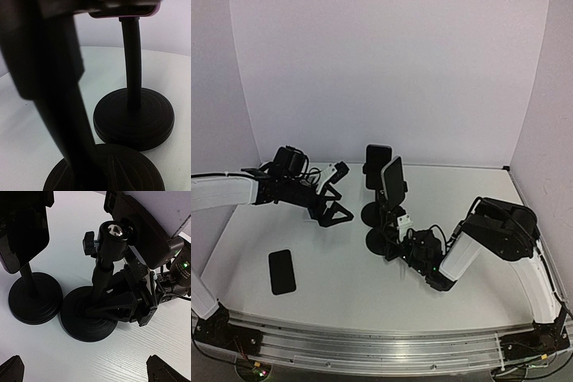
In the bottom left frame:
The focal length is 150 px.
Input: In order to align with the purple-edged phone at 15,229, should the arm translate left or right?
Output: Left.
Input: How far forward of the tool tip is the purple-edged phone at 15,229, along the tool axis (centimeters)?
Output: Approximately 7.1 cm.
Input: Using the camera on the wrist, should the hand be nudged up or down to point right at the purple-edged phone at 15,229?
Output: Up.
